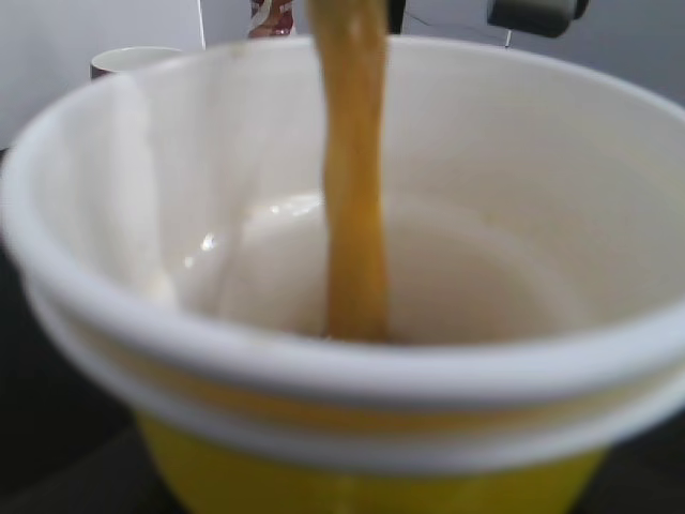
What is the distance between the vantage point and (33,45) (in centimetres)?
49.7

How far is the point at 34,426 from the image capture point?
0.213m

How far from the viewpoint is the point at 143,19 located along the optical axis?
2.011 ft

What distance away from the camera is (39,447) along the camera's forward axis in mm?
206

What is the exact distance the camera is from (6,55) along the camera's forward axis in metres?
0.475

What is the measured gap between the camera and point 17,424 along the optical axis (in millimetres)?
214

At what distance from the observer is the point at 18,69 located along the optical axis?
486 mm

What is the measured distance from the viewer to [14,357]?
24.2 cm

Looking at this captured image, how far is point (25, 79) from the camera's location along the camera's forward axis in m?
0.494
